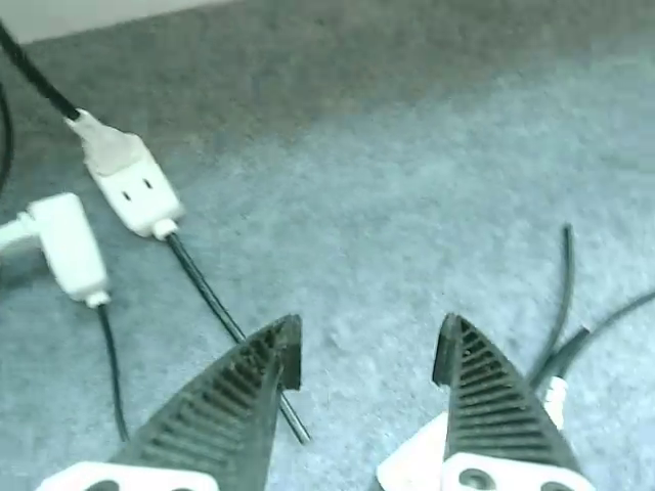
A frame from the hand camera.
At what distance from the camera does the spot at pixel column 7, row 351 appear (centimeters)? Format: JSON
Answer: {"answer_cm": 23.6}
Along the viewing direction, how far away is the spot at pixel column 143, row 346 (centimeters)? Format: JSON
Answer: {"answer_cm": 23.9}
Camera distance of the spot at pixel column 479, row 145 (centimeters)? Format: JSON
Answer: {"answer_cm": 27.4}
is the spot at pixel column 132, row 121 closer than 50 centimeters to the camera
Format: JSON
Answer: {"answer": true}
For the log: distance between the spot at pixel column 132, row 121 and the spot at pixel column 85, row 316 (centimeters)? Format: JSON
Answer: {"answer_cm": 11.5}
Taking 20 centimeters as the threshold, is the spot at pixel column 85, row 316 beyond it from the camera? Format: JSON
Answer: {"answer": true}
